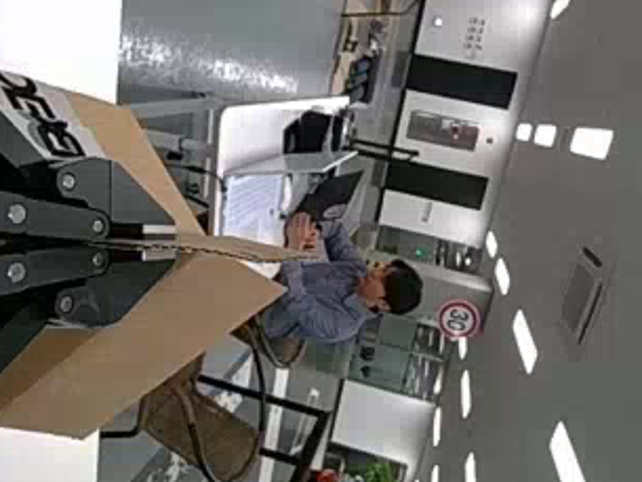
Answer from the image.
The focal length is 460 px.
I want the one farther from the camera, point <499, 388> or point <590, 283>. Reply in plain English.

Farther: point <499, 388>

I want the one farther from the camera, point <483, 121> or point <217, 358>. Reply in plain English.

Farther: point <483, 121>

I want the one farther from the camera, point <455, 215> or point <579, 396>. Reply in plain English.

Farther: point <455, 215>

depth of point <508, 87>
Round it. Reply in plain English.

It's 9.1 m away.

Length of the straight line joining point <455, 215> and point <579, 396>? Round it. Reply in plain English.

About 6.8 m, straight-line.

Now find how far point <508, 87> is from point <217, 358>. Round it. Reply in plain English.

Around 8.4 m, point to point.

